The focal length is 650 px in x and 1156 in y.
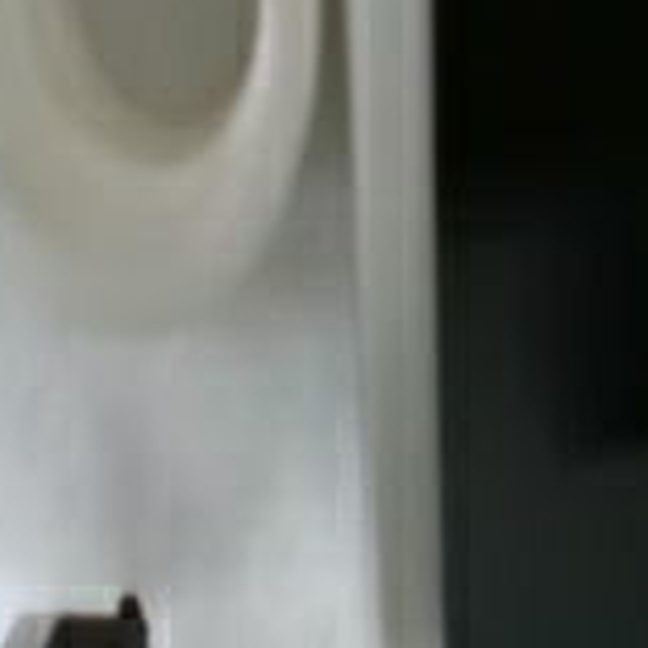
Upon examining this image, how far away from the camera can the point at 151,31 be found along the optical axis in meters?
0.08

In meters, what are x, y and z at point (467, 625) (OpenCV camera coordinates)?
(0.023, 0.027, 0.102)

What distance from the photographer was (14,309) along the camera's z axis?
0.286 feet

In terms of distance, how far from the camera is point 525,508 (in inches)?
3.86

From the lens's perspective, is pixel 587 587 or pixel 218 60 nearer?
pixel 218 60

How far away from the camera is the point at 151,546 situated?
9.5cm

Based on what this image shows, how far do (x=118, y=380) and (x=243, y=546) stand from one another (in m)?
0.02

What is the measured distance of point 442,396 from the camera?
9.3 cm

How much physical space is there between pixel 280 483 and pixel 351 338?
0.051 feet

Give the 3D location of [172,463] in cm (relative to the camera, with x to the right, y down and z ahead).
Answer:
(-2.1, 1.1, 9.2)

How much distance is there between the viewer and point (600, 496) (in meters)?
0.10

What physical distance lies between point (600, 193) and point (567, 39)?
13 mm

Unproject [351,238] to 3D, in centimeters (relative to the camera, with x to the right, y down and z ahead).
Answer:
(0.4, -0.6, 8.7)

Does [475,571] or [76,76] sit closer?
[76,76]

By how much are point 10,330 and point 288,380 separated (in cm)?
3.5

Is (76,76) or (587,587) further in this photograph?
(587,587)

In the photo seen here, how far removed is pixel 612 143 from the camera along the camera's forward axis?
8.6cm

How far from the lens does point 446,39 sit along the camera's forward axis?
0.08 metres

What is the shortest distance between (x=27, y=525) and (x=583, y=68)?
8.3 centimetres

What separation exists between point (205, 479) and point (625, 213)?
0.203ft

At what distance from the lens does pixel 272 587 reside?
9.7 cm
